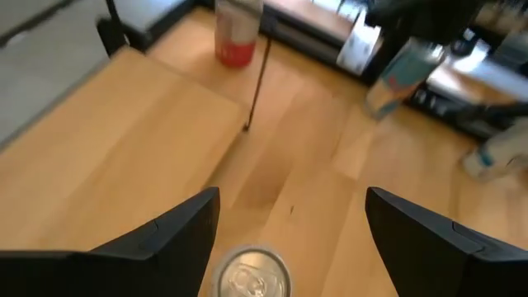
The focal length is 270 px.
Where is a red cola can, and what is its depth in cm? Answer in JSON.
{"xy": [241, 15], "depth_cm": 35.7}
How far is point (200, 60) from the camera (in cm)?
44.2
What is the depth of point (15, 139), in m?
0.282
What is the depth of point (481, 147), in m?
0.410
